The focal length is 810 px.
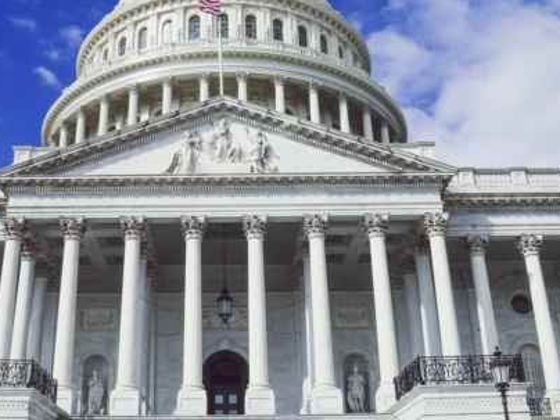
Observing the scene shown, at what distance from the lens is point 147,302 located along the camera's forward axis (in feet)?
133

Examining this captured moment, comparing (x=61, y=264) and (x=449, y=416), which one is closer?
(x=449, y=416)

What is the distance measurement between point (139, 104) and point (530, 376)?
106 ft

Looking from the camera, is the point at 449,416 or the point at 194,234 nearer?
the point at 449,416

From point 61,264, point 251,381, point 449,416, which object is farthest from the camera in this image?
point 61,264

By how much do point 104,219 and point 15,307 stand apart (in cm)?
562

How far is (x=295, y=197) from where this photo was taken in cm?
3713

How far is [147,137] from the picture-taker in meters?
37.4

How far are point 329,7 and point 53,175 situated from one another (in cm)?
3810

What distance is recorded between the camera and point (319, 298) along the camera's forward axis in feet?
117

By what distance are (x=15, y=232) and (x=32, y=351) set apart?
606 cm

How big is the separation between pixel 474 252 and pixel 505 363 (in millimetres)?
16253

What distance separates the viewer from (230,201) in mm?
36707

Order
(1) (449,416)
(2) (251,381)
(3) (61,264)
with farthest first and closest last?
(3) (61,264), (2) (251,381), (1) (449,416)

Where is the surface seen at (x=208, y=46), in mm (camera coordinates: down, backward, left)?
(-11840, -58235, 5162)

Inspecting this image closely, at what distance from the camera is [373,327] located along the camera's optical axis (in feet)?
145

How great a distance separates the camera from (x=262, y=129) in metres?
38.1

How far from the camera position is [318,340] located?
3510cm

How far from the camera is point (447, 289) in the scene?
36.3 meters

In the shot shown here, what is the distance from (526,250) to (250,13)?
32547 millimetres

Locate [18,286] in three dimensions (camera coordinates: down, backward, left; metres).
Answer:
(3.47, -36.33, 11.87)

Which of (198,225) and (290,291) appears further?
(290,291)

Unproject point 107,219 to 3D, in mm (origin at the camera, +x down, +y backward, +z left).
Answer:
(441, -36222, 7776)
